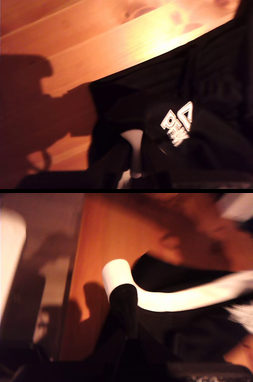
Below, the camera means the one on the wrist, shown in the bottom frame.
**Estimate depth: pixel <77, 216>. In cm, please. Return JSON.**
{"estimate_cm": 33.2}

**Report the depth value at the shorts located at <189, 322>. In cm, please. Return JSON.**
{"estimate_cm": 31.3}

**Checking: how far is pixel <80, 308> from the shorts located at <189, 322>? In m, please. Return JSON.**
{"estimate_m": 0.186}

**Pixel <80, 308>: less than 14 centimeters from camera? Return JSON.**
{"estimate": false}

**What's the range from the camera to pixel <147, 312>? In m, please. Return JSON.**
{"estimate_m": 0.291}

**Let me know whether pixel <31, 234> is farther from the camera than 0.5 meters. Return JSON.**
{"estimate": false}

